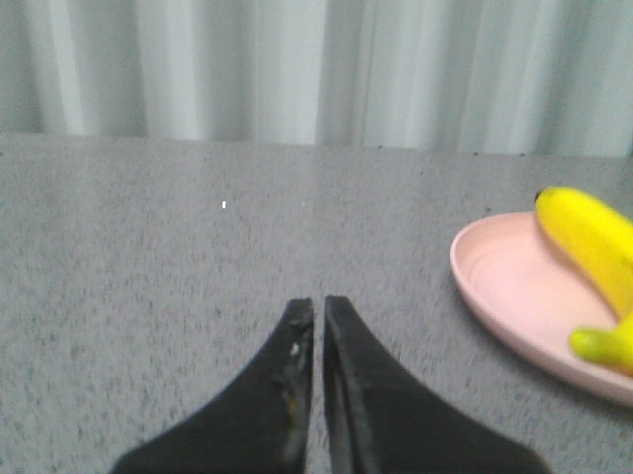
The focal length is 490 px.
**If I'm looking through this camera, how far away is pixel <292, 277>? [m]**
Estimated at 0.347 m.

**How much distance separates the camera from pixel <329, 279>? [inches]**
I'd say 13.7 in.

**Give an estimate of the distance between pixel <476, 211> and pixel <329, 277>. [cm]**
Best guess: 20.5 cm.

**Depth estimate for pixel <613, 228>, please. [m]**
Around 0.318 m.

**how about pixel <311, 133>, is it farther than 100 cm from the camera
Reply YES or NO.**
NO

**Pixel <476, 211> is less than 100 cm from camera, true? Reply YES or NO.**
YES

